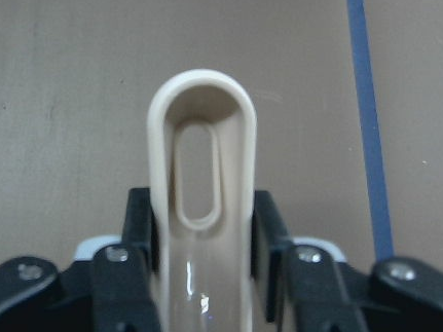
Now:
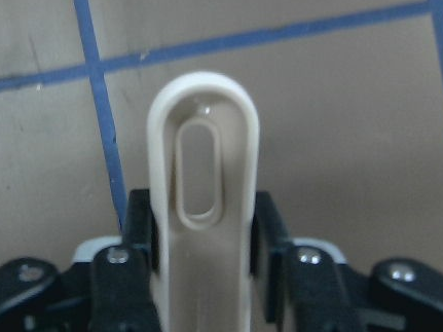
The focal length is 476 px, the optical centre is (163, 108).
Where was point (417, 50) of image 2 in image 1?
[324, 7]
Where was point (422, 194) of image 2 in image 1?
[312, 170]
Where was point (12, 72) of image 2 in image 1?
out of view
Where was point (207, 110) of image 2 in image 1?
moved
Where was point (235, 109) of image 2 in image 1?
moved
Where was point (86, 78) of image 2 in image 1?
out of view
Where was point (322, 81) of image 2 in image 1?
[209, 22]
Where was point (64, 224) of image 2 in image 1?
out of view
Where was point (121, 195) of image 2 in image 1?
out of view
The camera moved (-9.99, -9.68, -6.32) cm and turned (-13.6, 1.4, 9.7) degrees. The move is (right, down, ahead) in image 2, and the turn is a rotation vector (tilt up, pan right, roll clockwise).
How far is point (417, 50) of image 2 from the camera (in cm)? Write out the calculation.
In image 1: (324, 7)
Lens distortion: small
Corrected for the turn = (324, 7) rotated by (13.6, -1.4, -9.7) degrees = (294, -146)
Disparity in y = -146 - 50 = -196 px
Pixels from centre = -146 - 108 = -254 px
Depth = (focal length * move down - pixels from centre * move ahead) / disparity = (476 * (-9.68) - (-254) * (-6.32)) / (-196) = (-4607.68 - 1605.28) / (-196) = -6212.96 / (-196) = 31.7 cm
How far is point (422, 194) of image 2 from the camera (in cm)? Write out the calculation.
In image 1: (312, 170)
Lens distortion: small
Corrected for the turn = (312, 170) rotated by (13.6, -1.4, -9.7) degrees = (299, 32)
Disparity in y = 32 - 194 = -162 px
Pixels from centre = 32 - 108 = -76 px
Depth = (focal length * move down - pixels from centre * move ahead) / disparity = (476 * (-9.68) - (-76) * (-6.32)) / (-162) = (-4607.68 - 480.32) / (-162) = -5088 / (-162) = 31.4 cm
